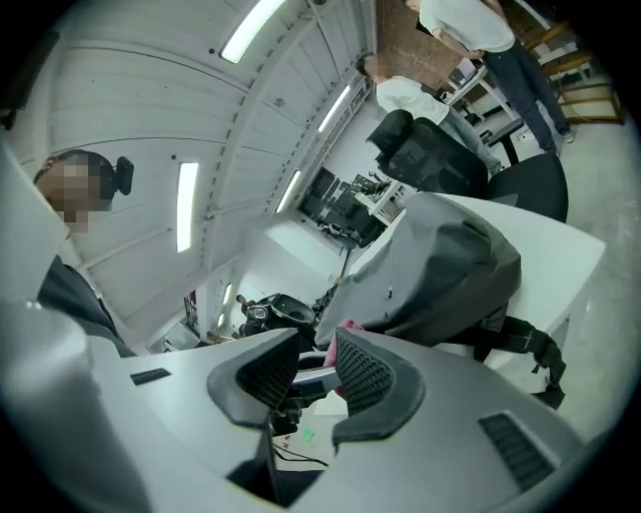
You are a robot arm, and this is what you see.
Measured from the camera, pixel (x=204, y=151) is 147 centimetres away.
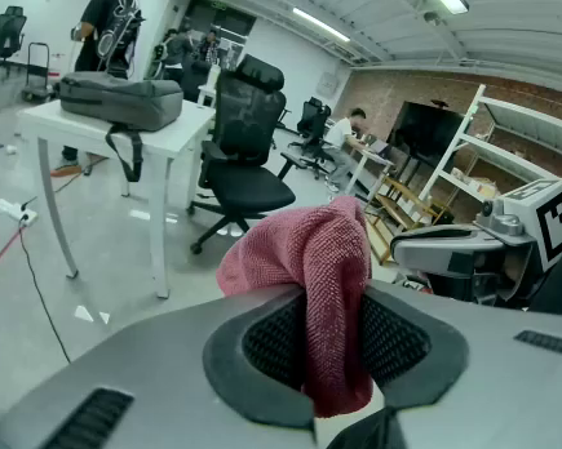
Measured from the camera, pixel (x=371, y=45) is 274 centimetres away.
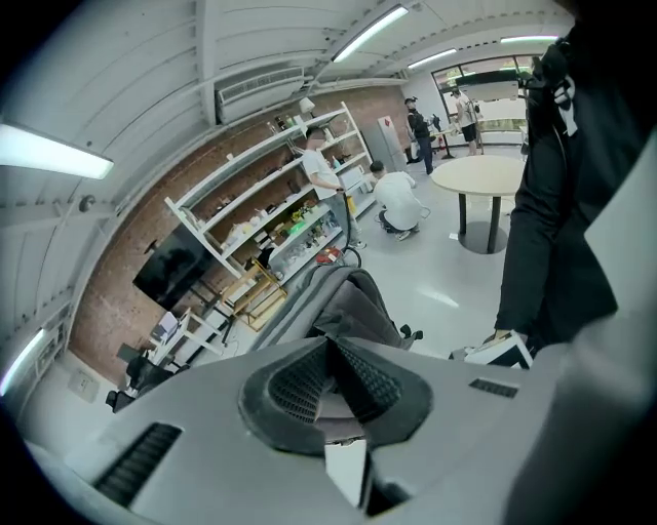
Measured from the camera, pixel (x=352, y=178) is 267 centimetres away.
